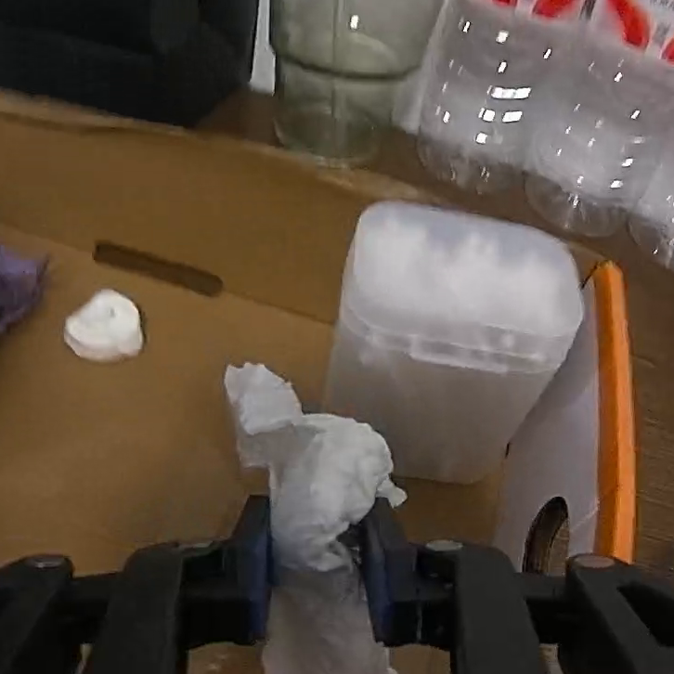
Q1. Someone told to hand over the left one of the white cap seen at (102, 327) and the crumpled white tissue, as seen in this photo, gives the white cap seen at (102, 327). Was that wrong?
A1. no

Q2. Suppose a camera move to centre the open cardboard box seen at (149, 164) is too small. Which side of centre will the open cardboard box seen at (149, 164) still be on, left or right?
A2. left

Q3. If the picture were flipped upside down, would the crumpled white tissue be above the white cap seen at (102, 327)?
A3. yes

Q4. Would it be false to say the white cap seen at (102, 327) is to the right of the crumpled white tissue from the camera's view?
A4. yes

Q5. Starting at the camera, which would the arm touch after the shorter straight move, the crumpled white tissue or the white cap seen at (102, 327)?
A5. the crumpled white tissue

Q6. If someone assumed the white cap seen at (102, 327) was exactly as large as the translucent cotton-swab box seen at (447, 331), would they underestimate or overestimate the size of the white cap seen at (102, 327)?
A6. overestimate

